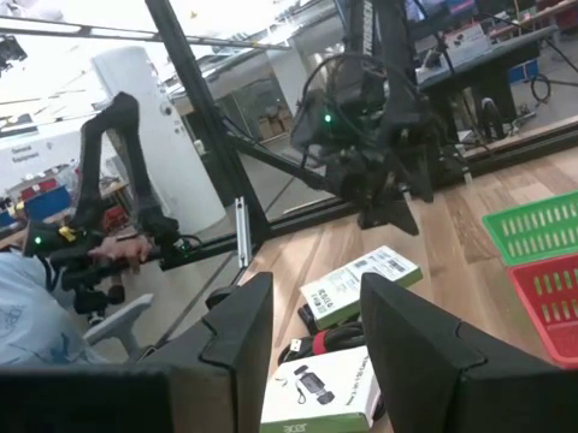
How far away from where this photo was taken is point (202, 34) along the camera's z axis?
13.296 feet

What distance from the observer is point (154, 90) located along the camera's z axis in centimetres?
394.2

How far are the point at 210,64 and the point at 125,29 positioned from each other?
0.912 metres

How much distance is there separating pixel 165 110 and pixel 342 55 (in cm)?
374.4

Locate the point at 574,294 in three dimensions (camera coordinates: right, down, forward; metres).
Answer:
(0.225, 0.061, 0.308)

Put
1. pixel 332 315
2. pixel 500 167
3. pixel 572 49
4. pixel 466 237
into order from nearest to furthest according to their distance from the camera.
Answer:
pixel 332 315
pixel 466 237
pixel 500 167
pixel 572 49

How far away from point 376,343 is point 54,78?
4.779 m

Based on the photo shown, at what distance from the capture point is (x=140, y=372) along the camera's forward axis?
0.035 m

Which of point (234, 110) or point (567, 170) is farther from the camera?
point (234, 110)

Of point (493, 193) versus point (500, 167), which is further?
point (500, 167)

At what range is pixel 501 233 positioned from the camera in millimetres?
414

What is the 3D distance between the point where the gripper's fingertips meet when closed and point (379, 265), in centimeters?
33.3

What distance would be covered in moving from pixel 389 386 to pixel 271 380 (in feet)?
0.968

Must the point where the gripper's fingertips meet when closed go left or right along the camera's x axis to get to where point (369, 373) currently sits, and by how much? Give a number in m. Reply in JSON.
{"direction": "right", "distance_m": 0.051}

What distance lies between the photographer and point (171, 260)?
0.905 m

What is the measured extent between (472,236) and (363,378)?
30.5 cm

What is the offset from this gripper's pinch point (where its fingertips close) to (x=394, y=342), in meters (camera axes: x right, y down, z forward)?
(0.014, 0.007, -0.027)

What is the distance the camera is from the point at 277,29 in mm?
4072

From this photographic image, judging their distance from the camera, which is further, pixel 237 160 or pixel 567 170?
pixel 237 160

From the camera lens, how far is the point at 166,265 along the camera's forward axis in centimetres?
91.1

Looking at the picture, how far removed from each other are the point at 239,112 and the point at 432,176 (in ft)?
12.168

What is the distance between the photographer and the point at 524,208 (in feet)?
1.333

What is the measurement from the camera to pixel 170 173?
4113 mm

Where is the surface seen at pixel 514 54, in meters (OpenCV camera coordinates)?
(0.768, -0.552, 1.340)

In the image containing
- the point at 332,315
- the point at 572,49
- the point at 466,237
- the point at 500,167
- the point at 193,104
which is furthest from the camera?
the point at 572,49

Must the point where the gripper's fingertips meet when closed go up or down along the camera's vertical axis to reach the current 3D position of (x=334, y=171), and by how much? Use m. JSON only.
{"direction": "up", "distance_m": 0.080}

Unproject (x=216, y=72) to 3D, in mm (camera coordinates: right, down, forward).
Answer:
(-772, -1522, 4127)
